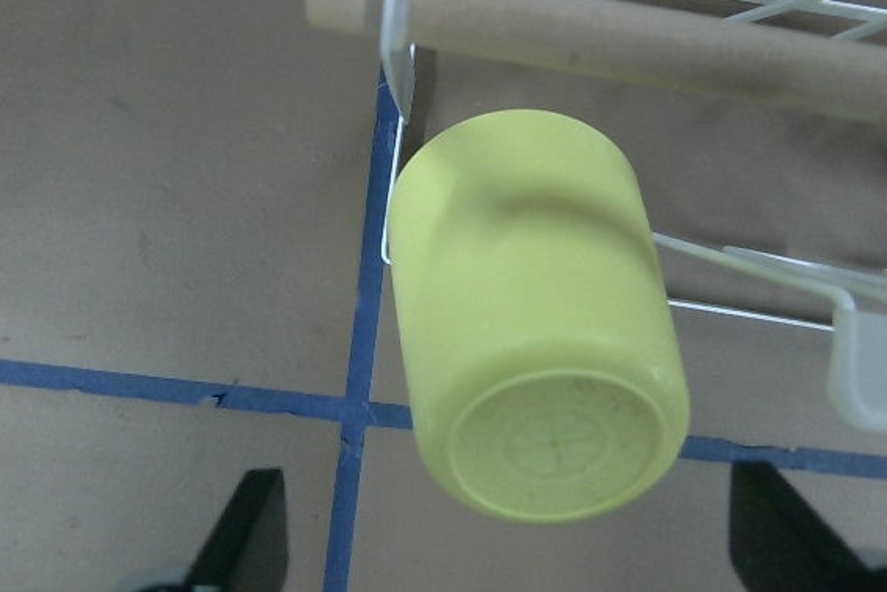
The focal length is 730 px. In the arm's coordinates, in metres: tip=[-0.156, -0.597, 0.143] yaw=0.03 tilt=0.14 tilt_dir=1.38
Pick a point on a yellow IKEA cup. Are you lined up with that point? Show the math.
Yellow IKEA cup: pixel (528, 369)
Going straight down, the gripper lands at: (502, 481)
Gap right in the picture ≈ 0.003 m
Gap up in the picture ≈ 0.029 m
Picture right, in the arm's axes = (cos(yaw), sin(yaw)) = (cos(0.03), sin(0.03)) = (1.000, 0.030)
Picture up, in the arm's axes = (-sin(yaw), cos(yaw)) = (-0.030, 1.000)
Move = gap right × picture right + gap up × picture up = 0.003 × (1.000, 0.030) + 0.029 × (-0.030, 1.000) = (0.002, 0.029) m
Goal = tip + move = (-0.156, -0.597) + (0.002, 0.029) = (-0.154, -0.568) m
Length of the move = √(0.002² + 0.029²) = 0.029 m
Lined up (within 0.02 m)? 0.029 ≥ 0.02, so no
